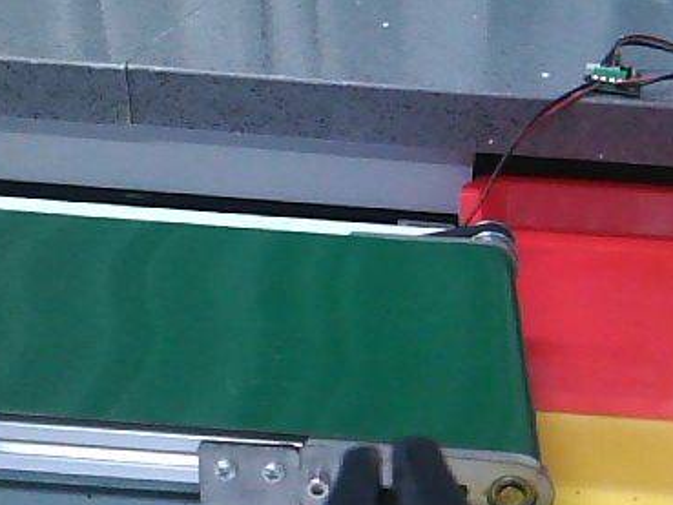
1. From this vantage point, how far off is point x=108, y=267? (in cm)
around 38.7 centimeters
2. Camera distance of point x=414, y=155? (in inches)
around 22.7 inches
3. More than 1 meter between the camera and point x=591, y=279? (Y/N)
N
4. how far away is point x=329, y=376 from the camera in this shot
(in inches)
around 12.6 inches
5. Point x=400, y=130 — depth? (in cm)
around 56.2 centimeters
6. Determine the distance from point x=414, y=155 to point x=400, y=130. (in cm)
around 2.4 centimeters
